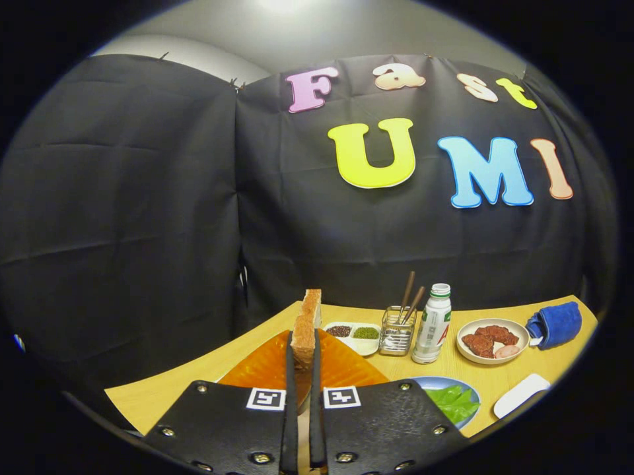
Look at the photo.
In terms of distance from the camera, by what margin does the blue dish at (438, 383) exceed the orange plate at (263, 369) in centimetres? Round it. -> Approximately 17 cm
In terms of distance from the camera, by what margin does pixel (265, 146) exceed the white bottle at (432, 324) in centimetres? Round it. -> Approximately 49 cm
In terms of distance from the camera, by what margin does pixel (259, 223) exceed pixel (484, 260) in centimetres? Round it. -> Approximately 29 cm
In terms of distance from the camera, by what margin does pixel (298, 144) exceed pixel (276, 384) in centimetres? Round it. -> Approximately 71 cm
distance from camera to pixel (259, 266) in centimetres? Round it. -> Approximately 88 cm
